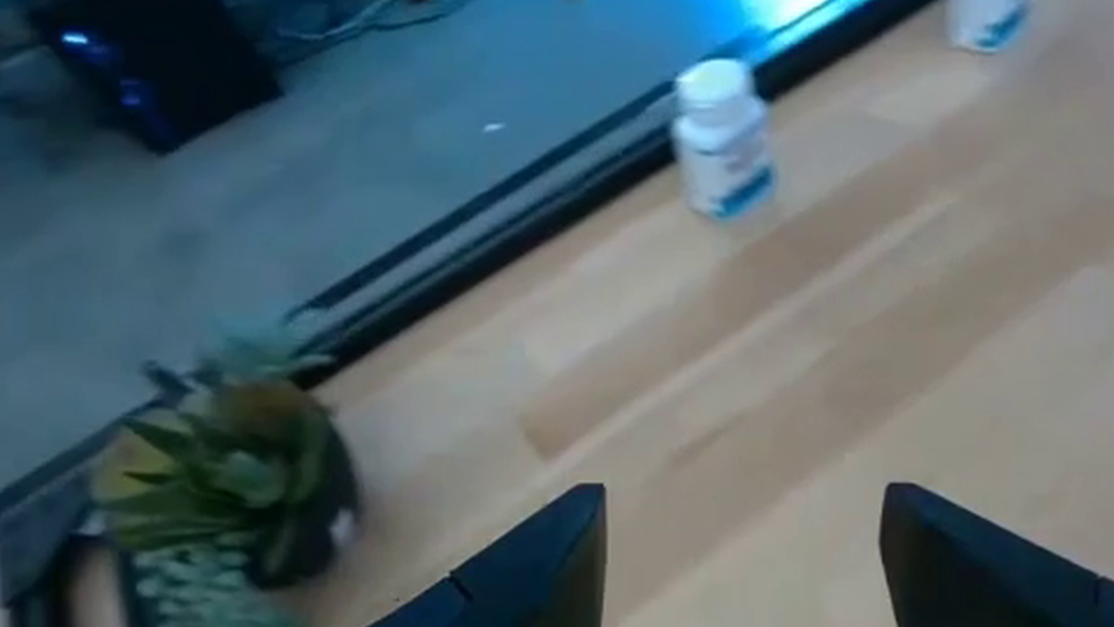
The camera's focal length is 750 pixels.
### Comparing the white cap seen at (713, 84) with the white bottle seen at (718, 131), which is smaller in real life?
the white cap

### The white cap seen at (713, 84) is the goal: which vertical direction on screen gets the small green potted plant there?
up

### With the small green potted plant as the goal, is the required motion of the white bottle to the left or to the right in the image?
left

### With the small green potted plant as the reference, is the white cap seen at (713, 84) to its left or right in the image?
right

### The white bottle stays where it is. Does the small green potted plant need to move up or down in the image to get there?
up

